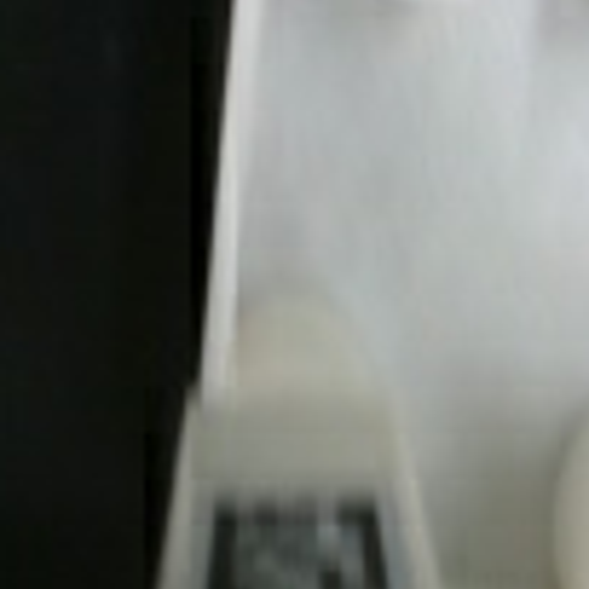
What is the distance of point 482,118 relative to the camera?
17.0 cm

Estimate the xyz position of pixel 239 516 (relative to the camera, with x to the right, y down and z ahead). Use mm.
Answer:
(-7, 16, 118)

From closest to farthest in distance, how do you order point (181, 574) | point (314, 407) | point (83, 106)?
point (181, 574)
point (314, 407)
point (83, 106)

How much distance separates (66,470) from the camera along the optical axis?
177 millimetres

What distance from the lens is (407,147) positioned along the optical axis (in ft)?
0.56

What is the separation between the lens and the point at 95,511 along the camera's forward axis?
0.18m

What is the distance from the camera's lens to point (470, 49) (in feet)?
0.55

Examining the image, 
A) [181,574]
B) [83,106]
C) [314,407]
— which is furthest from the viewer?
[83,106]

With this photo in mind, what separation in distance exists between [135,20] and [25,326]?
0.127 feet

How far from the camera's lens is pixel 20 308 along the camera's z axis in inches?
6.79

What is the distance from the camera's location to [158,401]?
0.18 metres

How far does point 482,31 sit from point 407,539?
0.233ft

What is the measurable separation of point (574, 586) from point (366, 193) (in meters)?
0.06

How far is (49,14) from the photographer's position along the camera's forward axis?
0.541 feet

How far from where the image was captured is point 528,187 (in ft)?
0.56

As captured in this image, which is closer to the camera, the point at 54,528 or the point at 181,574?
the point at 181,574

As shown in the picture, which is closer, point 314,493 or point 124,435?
point 314,493

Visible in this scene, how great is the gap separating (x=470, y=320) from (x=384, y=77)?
3.2cm

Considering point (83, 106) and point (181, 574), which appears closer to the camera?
point (181, 574)

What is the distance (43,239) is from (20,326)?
1.1cm

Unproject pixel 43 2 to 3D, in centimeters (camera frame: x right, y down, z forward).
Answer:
(-4.4, -2.9, 16.5)

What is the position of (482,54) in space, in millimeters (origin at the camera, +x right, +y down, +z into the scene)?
(35, -25, 168)

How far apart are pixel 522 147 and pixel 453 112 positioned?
0.046ft
